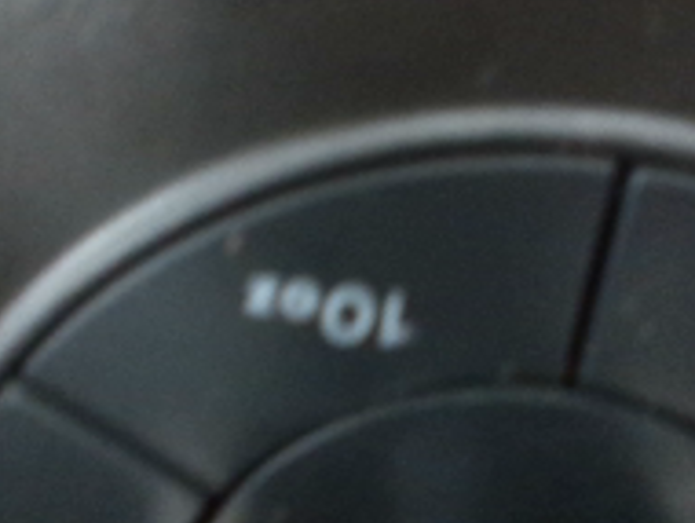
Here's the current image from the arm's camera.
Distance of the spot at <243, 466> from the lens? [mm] Somewhere near 62 mm.
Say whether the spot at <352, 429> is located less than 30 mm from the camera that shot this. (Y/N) N
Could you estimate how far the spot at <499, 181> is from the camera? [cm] I'd estimate 5.4 cm.
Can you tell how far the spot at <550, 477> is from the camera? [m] Maybe 0.063 m.
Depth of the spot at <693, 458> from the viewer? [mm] Roughly 62 mm.
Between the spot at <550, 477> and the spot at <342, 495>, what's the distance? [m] ~0.012 m
